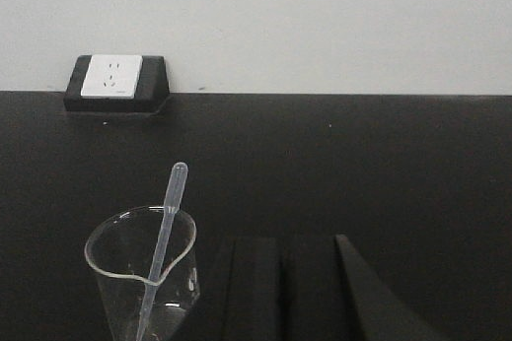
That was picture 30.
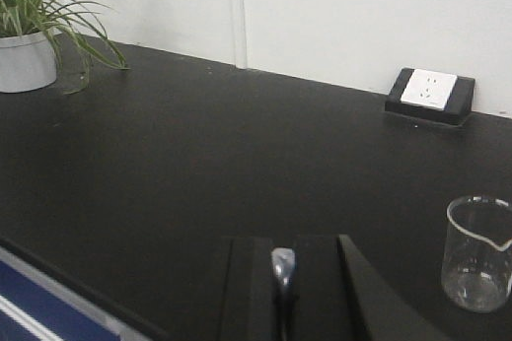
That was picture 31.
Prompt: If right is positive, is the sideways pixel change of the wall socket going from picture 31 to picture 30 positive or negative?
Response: Negative.

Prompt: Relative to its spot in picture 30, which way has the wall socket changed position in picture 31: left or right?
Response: Right.

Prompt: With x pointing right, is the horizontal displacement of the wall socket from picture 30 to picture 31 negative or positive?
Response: Positive.

